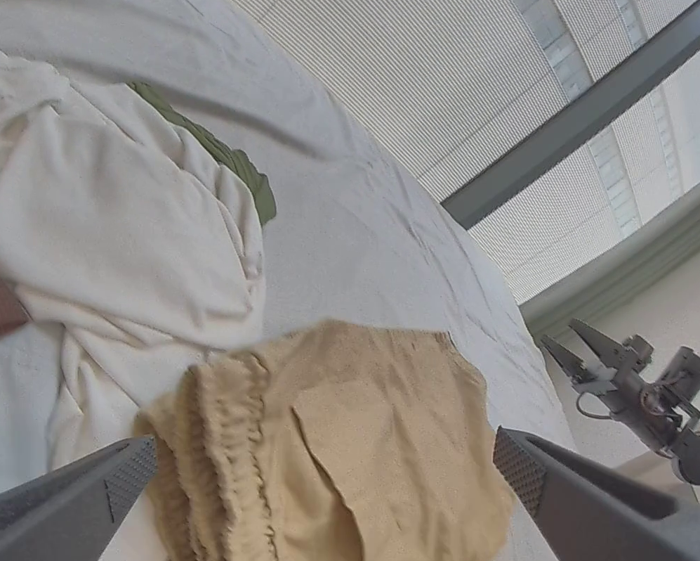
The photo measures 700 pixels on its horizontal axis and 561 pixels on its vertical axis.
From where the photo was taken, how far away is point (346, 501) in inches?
6.67

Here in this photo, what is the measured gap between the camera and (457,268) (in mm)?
904

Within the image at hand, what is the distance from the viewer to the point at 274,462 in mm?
157

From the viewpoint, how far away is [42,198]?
0.445 ft

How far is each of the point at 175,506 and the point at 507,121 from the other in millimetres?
1545

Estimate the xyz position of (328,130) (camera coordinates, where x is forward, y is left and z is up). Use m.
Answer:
(0.708, 0.040, 0.306)

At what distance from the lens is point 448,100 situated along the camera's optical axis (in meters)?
1.22

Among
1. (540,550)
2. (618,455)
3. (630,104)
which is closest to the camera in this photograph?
(540,550)

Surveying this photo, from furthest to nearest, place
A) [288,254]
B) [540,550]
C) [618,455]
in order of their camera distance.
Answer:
[618,455] → [540,550] → [288,254]

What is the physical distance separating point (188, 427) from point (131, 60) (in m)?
0.37

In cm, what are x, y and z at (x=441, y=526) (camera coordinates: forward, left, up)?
(26.4, -7.8, -20.1)

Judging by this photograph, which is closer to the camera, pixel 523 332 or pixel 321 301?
pixel 321 301

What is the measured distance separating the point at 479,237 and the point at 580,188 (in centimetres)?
51.1

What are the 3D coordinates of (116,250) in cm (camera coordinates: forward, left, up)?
(15.3, 11.2, 1.3)

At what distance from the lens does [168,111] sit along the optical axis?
0.956 ft

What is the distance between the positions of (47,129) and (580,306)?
2147 mm

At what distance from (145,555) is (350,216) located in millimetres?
463

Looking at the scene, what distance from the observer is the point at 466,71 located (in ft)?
3.77

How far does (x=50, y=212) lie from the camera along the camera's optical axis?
13.6 centimetres

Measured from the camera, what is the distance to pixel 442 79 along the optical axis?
1161mm

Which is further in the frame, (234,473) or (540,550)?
(540,550)

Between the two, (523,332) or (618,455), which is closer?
(523,332)

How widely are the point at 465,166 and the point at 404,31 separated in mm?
599
